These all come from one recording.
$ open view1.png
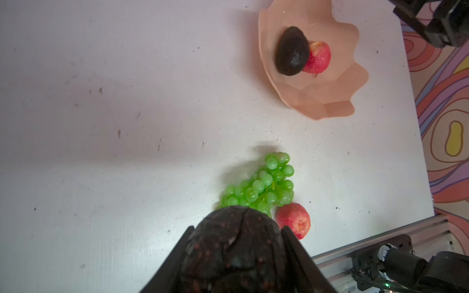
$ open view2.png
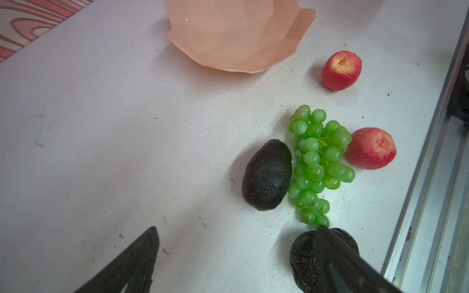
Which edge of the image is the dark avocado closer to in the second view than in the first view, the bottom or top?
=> bottom
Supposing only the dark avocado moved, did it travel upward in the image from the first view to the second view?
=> no
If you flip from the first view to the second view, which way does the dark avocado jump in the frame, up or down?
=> down
